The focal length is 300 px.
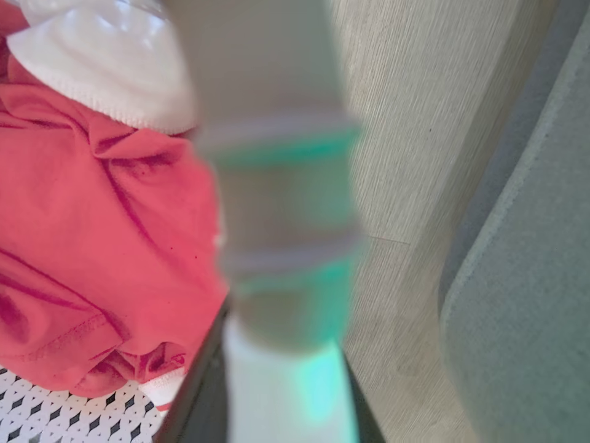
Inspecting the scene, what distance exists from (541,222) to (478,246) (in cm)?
4.1

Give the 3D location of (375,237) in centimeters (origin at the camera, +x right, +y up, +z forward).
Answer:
(8.5, -1.7, 33.1)

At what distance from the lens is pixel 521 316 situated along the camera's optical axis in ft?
0.560

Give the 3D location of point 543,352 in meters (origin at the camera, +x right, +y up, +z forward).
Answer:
(0.121, -0.064, 0.155)

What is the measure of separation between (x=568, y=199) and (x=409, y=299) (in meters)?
0.220

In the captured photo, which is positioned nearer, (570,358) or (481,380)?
(570,358)

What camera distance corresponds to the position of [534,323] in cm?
16.3

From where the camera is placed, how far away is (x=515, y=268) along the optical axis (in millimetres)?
181

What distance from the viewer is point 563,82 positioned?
182 millimetres

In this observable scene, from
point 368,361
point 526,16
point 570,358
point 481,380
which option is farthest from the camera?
point 368,361

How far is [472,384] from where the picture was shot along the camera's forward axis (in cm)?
19.2

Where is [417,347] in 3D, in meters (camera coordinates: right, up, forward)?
(0.149, -0.153, 0.383)

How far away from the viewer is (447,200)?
31.5 cm

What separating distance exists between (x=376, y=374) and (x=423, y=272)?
6.27 inches

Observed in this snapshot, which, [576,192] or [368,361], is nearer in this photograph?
[576,192]

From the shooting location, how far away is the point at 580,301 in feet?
0.482

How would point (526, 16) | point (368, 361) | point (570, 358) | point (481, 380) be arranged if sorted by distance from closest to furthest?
1. point (570, 358)
2. point (481, 380)
3. point (526, 16)
4. point (368, 361)

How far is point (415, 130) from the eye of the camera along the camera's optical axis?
0.944ft

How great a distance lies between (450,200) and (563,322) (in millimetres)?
180

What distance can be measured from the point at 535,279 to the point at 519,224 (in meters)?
0.034

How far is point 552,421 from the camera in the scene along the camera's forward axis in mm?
143

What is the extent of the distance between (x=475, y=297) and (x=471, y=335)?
0.95 inches

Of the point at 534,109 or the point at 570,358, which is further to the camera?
the point at 534,109
